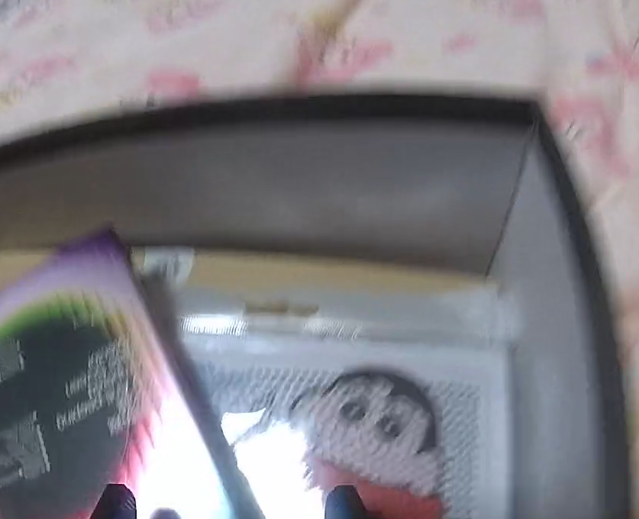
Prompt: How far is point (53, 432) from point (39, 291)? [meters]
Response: 0.063

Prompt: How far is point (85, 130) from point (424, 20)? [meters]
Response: 0.284

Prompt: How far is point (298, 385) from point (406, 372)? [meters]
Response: 0.037

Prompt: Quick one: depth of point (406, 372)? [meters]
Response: 0.153

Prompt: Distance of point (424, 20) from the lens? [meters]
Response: 0.334

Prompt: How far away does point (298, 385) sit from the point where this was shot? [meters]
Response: 0.153

